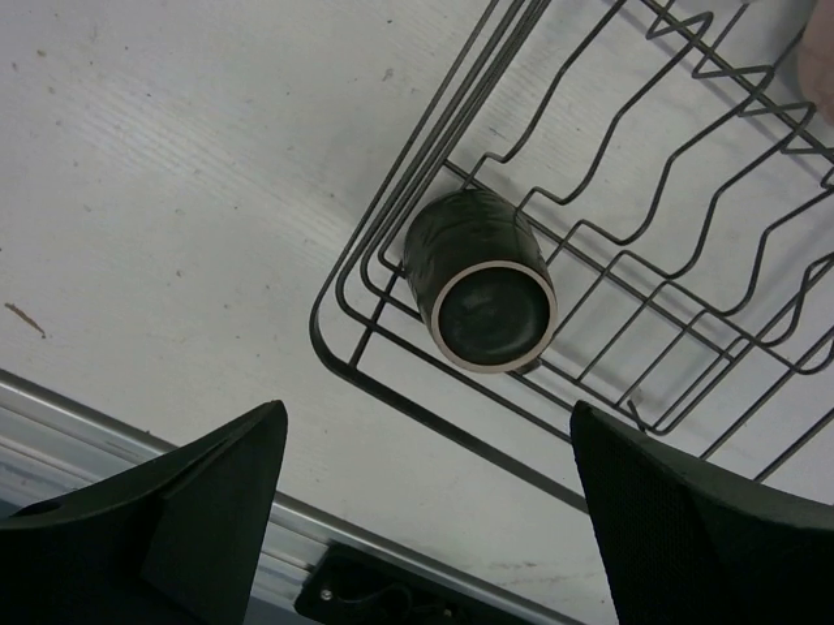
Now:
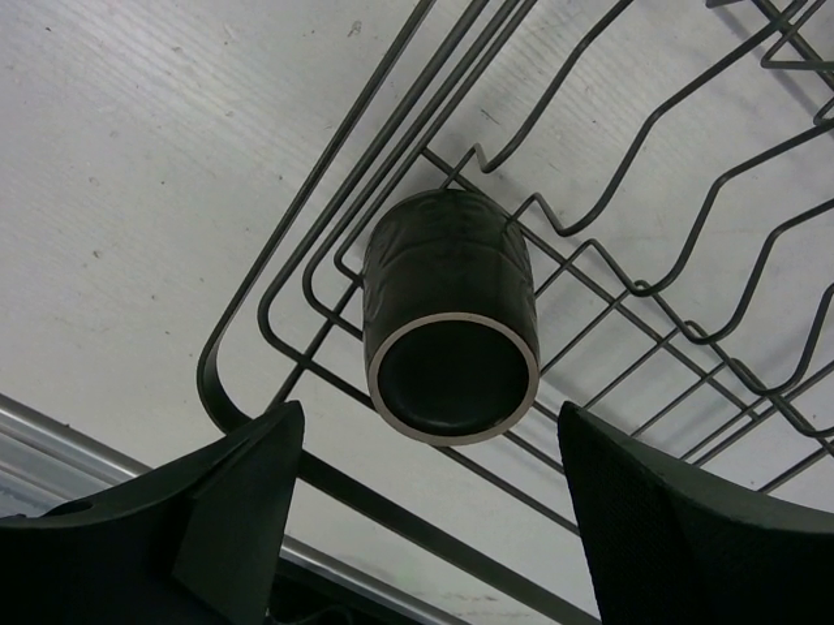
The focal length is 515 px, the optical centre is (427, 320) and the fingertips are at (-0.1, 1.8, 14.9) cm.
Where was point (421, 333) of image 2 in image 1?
[469, 280]
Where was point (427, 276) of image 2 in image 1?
[464, 244]
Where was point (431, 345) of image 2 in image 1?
[477, 288]
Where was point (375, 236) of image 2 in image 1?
[415, 228]
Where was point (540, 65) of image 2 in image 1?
[531, 90]
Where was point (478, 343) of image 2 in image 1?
[511, 282]
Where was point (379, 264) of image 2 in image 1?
[424, 246]
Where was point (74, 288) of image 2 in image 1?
[160, 305]
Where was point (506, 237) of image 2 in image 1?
[517, 218]
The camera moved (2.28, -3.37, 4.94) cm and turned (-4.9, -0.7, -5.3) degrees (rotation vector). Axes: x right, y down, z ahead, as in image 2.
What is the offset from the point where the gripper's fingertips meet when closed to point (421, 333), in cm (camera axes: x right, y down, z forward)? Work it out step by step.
Match in image 1: (469, 280)
Lens distortion: small
With the camera's turn undone = (469, 280) rotated by (4.9, 0.7, 5.3) degrees = (481, 240)
Parallax in y = 240 - 333 = -93 px
Pixels from centre = 240 - 320 = -80 px
Depth = (focal length · move down - pixels from centre · move ahead) / parallax = (515 · (-3.37) - (-80) · 4.94) / (-93) = (-1735.55 - (-395.2)) / (-93) = -1340.35 / (-93) = 14.4 cm
Right of the camera = (x - centre x) · depth / focal length = (421 - 427) · 14.4 / 515 = -0.2 cm
Down from the camera = (y - centre y) · depth / focal length = (333 - 320) · 14.4 / 515 = 0.4 cm
From the fingertips = (right, down, depth) - fingertips = (-0.2, 0.4, 14.4) - (-0.1, 1.8, 14.9) = (-0.1, -1.4, -0.5) cm
Between the fingers? maybe
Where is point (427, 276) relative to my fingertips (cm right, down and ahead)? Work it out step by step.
Match in image 1: (464, 244)
Lens distortion: small
With the camera's turn undone = (464, 244) rotated by (4.9, 0.7, 5.3) degrees = (480, 202)
Parallax in y = 202 - 276 = -74 px
Pixels from centre = 202 - 320 = -118 px
Depth = (focal length · move down - pixels from centre · move ahead) / parallax = (515 · (-3.37) - (-118) · 4.94) / (-74) = (-1735.55 - (-582.92)) / (-74) = -1152.63 / (-74) = 15.6 cm
Right of the camera = (x - centre x) · depth / focal length = (427 - 427) · 15.6 / 515 = 0.0 cm
Down from the camera = (y - centre y) · depth / focal length = (276 - 320) · 15.6 / 515 = -1.3 cm
From the fingertips = (right, down, depth) - fingertips = (0.0, -1.3, 15.6) - (-0.1, 1.8, 14.9) = (0.1, -3.1, 0.7) cm
Between the fingers? no
